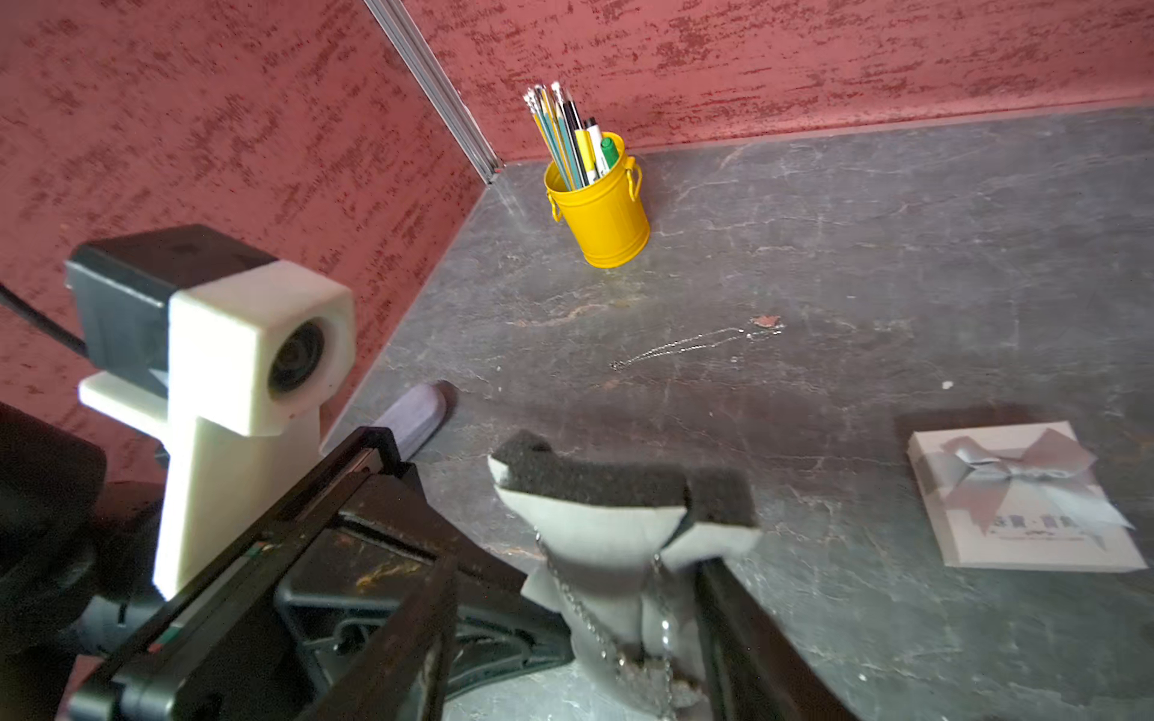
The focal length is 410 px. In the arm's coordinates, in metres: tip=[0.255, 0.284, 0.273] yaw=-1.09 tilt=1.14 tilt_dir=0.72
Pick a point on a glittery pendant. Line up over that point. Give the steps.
Glittery pendant: at (646, 678)
Spot straight below the gripper: (737, 640)
Error right in the picture ≈ 0.009 m, after correcting for the viewing angle (in raw pixels, the point is left of the landing spot)
Error up in the picture ≈ -0.017 m
Picture right, in the arm's axes = (cos(yaw), sin(yaw)) = (cos(-1.09), sin(-1.09)) = (0.462, -0.887)
Picture up, in the arm's axes = (-sin(yaw), cos(yaw)) = (0.887, 0.462)
Move = error right * picture right + error up * picture up = 0.009 * (0.462, -0.887) + (-0.017) * (0.887, 0.462) = (-0.011, -0.016) m
Goal = tip + move = (0.255, 0.284) + (-0.011, -0.016) = (0.244, 0.268) m
Distance to move = sqrt((-0.011)^2 + (-0.016)^2) = 0.019 m
Lined up before moving (within 0.02 m)? 0.019 < 0.02, so yes
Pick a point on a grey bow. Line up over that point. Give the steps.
Grey bow: at (1020, 467)
Spot straight below the gripper: (737, 640)
Error right in the picture ≈ 0.179 m
Error up in the picture ≈ 0.075 m
Picture right, in the arm's axes = (cos(yaw), sin(yaw)) = (cos(-1.09), sin(-1.09)) = (0.462, -0.887)
Picture up, in the arm's axes = (-sin(yaw), cos(yaw)) = (0.887, 0.462)
Move = error right * picture right + error up * picture up = 0.179 * (0.462, -0.887) + 0.075 * (0.887, 0.462) = (0.149, -0.124) m
Goal = tip + move = (0.255, 0.284) + (0.149, -0.124) = (0.404, 0.160) m
Distance to move = sqrt(0.149^2 + (-0.124)^2) = 0.194 m
Lined up before moving (within 0.02 m)? 0.194 >= 0.02, so no
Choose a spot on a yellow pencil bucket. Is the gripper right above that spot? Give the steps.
Yellow pencil bucket: at (603, 206)
Spot straight below the gripper: (737, 640)
Error right in the picture ≈ -0.047 m
Error up in the picture ≈ 0.368 m
Picture right, in the arm's axes = (cos(yaw), sin(yaw)) = (cos(-1.09), sin(-1.09)) = (0.462, -0.887)
Picture up, in the arm's axes = (-sin(yaw), cos(yaw)) = (0.887, 0.462)
Move = error right * picture right + error up * picture up = -0.047 * (0.462, -0.887) + 0.368 * (0.887, 0.462) = (0.305, 0.212) m
Goal = tip + move = (0.255, 0.284) + (0.305, 0.212) = (0.560, 0.496) m
Distance to move = sqrt(0.305^2 + 0.212^2) = 0.371 m
Lined up (within 0.02 m)? 0.371 >= 0.02, so no
